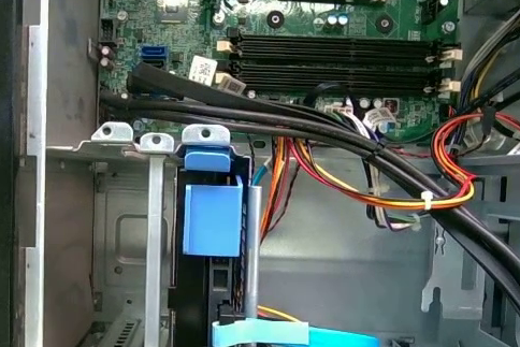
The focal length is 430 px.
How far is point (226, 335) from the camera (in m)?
0.150
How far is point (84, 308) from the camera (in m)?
0.279
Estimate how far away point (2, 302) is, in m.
0.142
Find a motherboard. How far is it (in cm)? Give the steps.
Position in the image: (263, 15)
Edges: (100, 37), (456, 37)
Apparent span = 456 − 100 = 356 px
True span ≈ 24.5 cm
Depth = focal length × true span ÷ apparent span = 430 × 24.5 ÷ 356 = 29.6 cm
